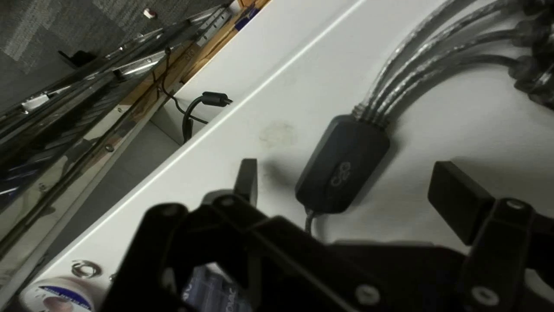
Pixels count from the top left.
Q1. Would you mind estimating how wide the black connector near (355,143) is in m?
A1. 0.030 metres.

